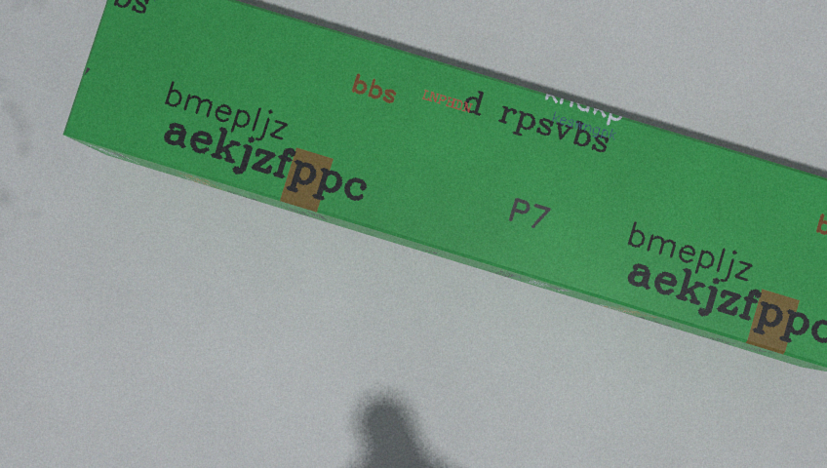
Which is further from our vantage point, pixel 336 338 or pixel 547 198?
pixel 336 338

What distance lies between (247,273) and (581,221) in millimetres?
99

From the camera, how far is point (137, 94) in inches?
10.29

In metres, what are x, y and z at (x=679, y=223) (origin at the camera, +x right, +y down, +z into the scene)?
(0.067, -0.003, 0.259)

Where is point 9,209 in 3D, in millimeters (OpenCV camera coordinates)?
(-117, -7, 299)

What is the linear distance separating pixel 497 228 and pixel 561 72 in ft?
0.217

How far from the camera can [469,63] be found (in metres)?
0.302

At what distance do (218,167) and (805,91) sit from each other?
0.170m

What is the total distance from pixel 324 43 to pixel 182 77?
3.7cm

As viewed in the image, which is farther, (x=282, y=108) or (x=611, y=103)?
(x=611, y=103)

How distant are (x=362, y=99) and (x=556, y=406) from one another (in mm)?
105

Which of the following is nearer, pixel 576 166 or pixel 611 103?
pixel 576 166

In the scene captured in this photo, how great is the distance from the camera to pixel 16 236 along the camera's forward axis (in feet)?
0.980

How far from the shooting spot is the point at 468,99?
0.261 m

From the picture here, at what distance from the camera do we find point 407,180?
26.0 cm

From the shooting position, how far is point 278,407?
29.6 centimetres

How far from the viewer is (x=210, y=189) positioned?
0.299m

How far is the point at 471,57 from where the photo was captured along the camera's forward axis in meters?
0.302

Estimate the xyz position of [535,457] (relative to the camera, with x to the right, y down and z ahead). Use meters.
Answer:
(0.035, 0.064, 0.295)

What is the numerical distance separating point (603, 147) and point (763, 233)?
1.79 inches

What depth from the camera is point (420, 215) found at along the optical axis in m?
0.259
